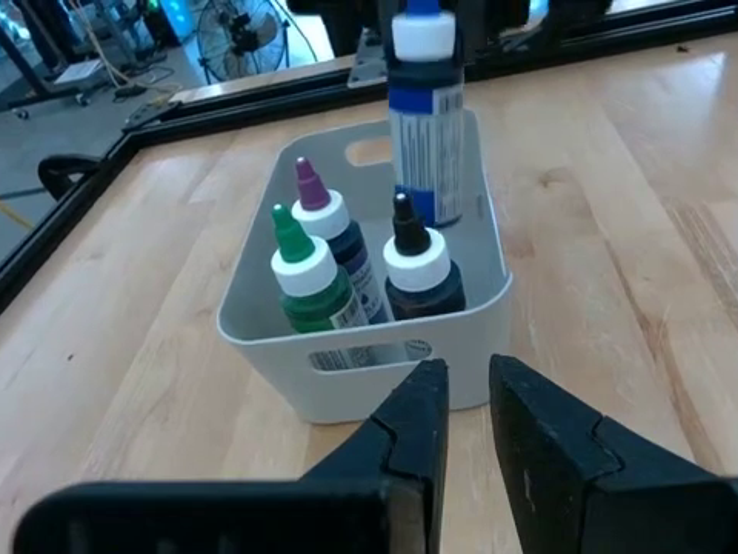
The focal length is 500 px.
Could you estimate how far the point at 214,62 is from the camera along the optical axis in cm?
319.3

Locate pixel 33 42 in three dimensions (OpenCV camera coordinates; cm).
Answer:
(-240.3, -168.7, 382.3)

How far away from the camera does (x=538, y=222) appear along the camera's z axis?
35.0cm

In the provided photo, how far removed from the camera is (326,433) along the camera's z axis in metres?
0.271

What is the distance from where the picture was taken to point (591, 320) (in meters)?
0.276

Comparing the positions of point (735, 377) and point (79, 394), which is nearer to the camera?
point (735, 377)

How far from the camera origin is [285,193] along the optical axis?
0.335 m

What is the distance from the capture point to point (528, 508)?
78mm

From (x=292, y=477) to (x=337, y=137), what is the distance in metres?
0.222

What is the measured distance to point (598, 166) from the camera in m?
0.379

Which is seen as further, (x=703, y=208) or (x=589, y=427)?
(x=703, y=208)

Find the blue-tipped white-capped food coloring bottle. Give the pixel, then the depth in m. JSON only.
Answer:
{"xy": [426, 131], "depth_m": 0.221}

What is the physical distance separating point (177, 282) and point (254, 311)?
0.176 meters

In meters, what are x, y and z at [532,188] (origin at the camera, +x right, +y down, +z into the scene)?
(0.129, -0.069, 0.381)

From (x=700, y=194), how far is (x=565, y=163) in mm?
105

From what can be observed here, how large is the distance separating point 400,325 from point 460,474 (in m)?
0.085

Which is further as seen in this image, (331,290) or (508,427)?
(331,290)

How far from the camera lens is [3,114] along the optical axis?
13.011 feet
